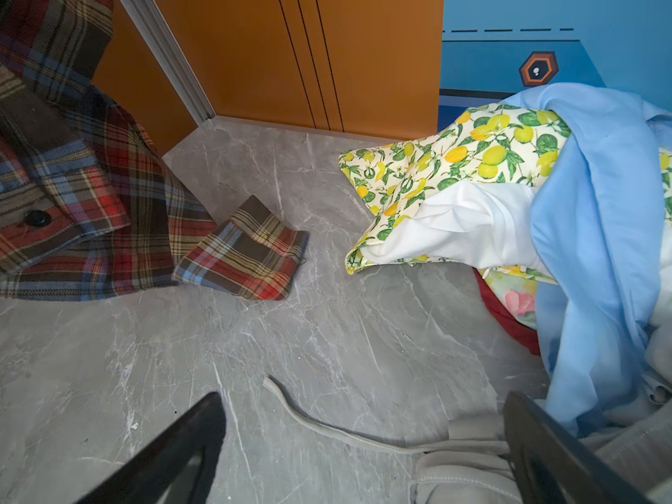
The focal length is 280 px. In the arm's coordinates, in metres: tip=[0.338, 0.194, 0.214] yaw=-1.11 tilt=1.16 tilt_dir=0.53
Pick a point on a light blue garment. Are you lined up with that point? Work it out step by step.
Light blue garment: pixel (598, 205)
Where the gripper would land if lowered vertically: (399, 459)
Offset right in the picture ≈ 0.196 m
Offset up in the picture ≈ 0.159 m
Picture right, in the arm's axes = (cos(yaw), sin(yaw)) = (cos(-1.11), sin(-1.11)) = (0.445, -0.896)
Picture up, in the arm's axes = (-sin(yaw), cos(yaw)) = (0.896, 0.445)
Move = offset right · picture right + offset up · picture up = 0.196 · (0.445, -0.896) + 0.159 · (0.896, 0.445) = (0.230, -0.105) m
Goal = tip + move = (0.338, 0.194) + (0.230, -0.105) = (0.568, 0.089) m
Length of the move = √(0.230² + (-0.105)²) = 0.253 m
Lined up (within 0.02 m)? 0.253 ≥ 0.02, so no
